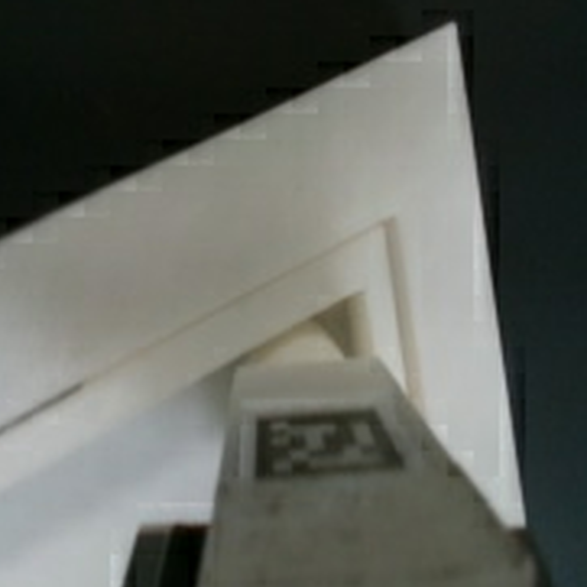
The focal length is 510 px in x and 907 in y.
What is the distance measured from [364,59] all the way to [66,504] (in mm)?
103

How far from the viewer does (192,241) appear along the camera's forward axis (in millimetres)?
108

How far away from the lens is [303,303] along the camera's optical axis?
11.3cm

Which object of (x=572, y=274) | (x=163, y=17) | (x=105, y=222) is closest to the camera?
(x=105, y=222)

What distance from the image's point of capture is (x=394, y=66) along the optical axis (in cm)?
11.3

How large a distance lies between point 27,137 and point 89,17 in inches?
0.90

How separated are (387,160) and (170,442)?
0.229 feet

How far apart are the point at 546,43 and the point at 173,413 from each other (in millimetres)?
120

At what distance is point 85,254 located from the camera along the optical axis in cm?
10.5

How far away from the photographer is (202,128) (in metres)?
0.135

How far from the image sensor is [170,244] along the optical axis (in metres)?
0.108

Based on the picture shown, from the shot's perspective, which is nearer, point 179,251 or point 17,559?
point 179,251

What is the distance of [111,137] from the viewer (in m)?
0.132

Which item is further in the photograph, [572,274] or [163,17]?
[572,274]

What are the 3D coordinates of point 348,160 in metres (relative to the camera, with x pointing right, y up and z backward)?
(0.012, 0.017, -0.113)

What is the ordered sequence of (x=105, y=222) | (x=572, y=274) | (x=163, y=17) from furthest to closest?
(x=572, y=274) → (x=163, y=17) → (x=105, y=222)

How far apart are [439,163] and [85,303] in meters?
0.078

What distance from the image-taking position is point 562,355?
0.156 meters

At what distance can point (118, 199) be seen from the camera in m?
0.105

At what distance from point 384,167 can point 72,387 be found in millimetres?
72

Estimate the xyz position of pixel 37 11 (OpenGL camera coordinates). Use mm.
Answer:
(-63, 39, -127)

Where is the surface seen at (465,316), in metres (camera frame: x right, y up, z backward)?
(0.040, -0.003, -0.119)

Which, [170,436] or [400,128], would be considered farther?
[170,436]
